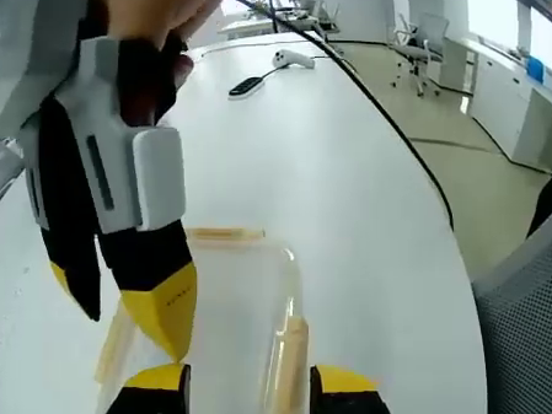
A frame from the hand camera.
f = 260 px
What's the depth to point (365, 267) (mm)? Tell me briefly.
About 225 mm.

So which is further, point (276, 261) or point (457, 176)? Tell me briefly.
Probably point (457, 176).

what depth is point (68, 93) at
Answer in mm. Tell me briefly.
Estimated at 62 mm.

